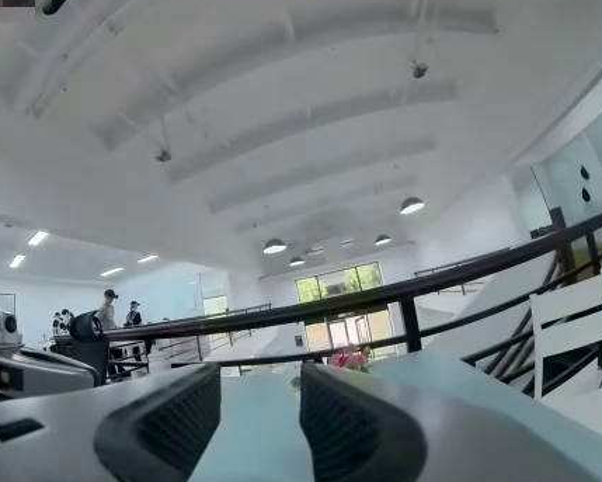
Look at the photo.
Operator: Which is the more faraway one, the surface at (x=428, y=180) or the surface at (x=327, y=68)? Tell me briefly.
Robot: Looks like the surface at (x=428, y=180).
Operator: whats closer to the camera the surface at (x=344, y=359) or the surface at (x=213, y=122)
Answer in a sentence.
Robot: The surface at (x=344, y=359) is closest.
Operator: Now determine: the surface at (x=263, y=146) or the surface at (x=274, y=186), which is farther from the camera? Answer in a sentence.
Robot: The surface at (x=274, y=186) lies farther out.
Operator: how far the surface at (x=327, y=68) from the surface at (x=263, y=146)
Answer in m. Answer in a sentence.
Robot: I'd say 1.64 meters.
